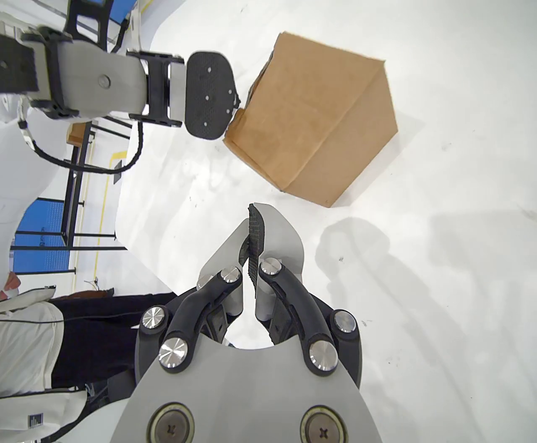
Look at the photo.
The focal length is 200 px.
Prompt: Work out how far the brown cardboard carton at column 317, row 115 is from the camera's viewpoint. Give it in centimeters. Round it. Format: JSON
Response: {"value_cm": 12}

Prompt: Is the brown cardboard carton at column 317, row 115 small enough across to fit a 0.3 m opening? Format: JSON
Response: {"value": true}

